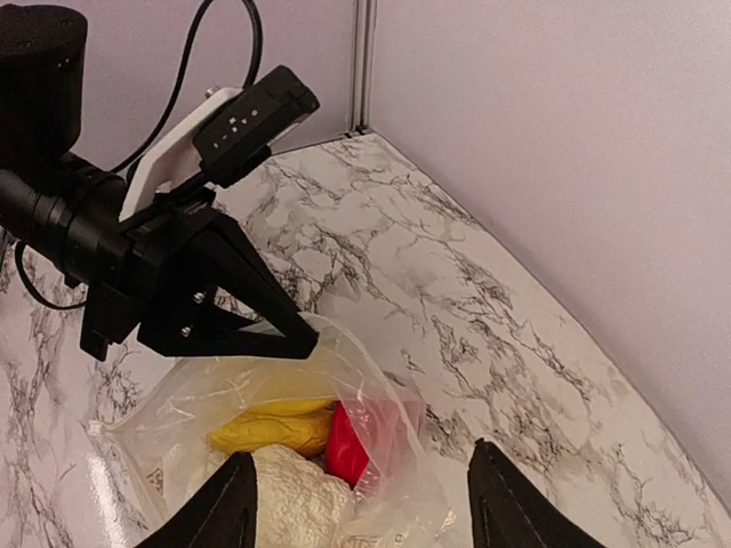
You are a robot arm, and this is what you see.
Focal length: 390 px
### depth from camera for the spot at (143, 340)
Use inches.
Around 6.8 in.

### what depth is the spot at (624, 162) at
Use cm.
Close to 33.2 cm.

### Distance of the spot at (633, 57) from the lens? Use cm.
The camera is 27.6 cm from the spot at (633, 57).

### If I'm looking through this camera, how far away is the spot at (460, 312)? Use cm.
That's 43.6 cm.

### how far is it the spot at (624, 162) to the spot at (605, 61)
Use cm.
Straight line: 10.7 cm.

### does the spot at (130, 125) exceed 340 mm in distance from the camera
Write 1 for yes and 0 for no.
1

